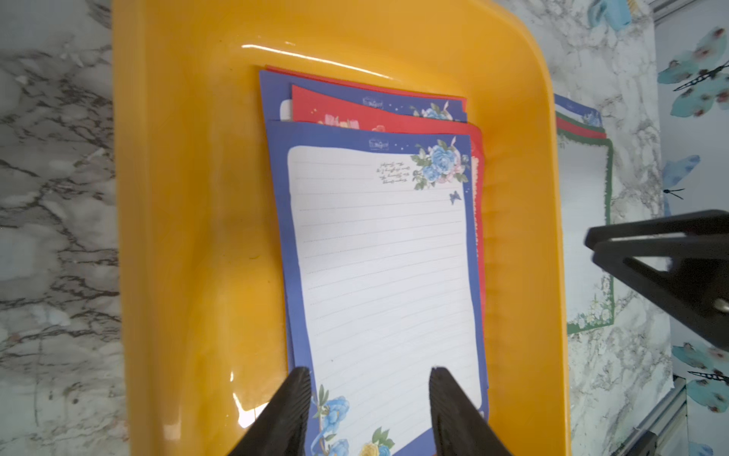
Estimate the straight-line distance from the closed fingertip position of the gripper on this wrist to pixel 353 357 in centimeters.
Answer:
8.6

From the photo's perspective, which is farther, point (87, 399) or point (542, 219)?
point (542, 219)

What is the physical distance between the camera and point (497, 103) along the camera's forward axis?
210 mm

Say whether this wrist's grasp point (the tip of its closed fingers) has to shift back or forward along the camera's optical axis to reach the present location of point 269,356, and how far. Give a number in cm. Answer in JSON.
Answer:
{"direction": "forward", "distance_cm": 5.9}

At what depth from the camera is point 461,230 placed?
0.745 feet

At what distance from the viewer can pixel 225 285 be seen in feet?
0.47

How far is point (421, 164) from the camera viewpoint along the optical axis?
0.676 feet

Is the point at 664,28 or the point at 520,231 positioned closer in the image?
the point at 520,231

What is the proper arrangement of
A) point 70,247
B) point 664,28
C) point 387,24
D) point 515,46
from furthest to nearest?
1. point 664,28
2. point 515,46
3. point 387,24
4. point 70,247

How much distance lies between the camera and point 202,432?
0.13 metres

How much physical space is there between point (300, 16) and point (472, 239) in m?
0.20

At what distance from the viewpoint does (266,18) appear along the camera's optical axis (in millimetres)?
138

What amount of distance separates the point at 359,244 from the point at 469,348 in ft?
0.47

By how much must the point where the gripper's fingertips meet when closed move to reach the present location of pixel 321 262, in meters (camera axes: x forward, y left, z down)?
(0.069, 0.030, -0.032)

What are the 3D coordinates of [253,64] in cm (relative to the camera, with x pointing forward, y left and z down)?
(14.9, 6.7, -9.2)

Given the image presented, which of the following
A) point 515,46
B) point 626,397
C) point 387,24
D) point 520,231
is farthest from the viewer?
point 626,397

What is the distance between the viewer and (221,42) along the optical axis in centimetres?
13.7

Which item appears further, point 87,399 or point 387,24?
point 387,24

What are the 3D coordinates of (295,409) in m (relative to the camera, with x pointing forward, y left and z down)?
(0.079, 0.023, 0.052)

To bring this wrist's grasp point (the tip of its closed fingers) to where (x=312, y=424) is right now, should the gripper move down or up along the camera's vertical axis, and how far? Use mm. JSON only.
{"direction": "down", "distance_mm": 62}

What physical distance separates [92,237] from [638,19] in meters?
0.79

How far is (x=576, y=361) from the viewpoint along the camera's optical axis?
1.129 feet

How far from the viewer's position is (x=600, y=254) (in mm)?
184

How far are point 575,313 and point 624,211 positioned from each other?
0.22m

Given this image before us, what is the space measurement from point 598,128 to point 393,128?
1.220 feet

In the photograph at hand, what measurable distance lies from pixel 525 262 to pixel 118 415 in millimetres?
270

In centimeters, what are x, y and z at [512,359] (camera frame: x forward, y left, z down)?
(22.0, -12.5, 10.2)
